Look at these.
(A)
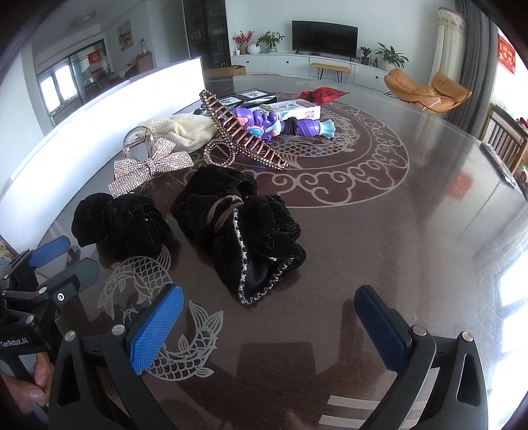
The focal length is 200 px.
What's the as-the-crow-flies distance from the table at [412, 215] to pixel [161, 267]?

Approximately 21.1 centimetres.

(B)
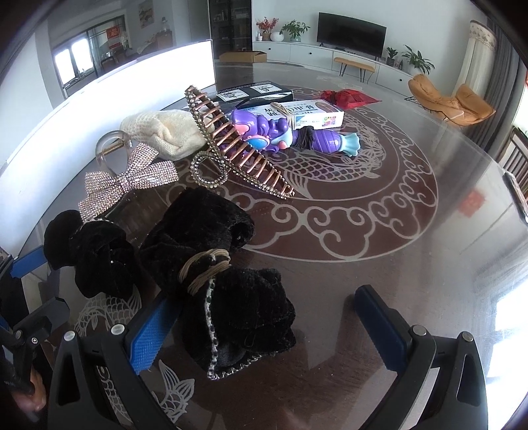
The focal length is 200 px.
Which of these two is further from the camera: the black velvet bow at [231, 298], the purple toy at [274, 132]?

The purple toy.

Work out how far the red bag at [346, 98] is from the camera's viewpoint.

Approximately 18.0 centimetres.

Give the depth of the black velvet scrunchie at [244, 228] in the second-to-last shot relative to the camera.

Approximately 10.7 centimetres.

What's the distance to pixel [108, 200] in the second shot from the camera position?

Approximately 11.4 centimetres.

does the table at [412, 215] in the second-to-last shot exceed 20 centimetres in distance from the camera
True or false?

False.

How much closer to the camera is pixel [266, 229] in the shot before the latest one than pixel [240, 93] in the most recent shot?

8.9 centimetres.

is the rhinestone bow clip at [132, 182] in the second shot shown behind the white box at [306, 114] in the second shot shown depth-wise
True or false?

False.

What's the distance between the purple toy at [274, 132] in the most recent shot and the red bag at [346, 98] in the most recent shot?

Approximately 11.6 centimetres.

